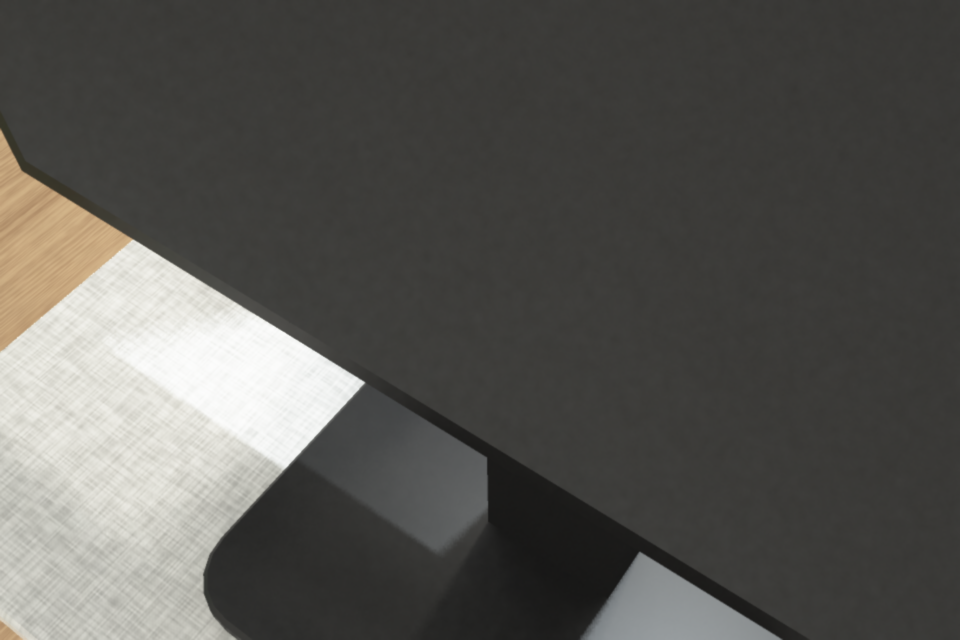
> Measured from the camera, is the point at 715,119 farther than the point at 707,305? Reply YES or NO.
NO.
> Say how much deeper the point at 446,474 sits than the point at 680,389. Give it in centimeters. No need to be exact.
17 cm.
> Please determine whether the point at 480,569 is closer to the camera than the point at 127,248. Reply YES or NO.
YES.
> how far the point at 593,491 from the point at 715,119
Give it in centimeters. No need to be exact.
16 cm.
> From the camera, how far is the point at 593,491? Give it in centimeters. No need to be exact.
32 cm.
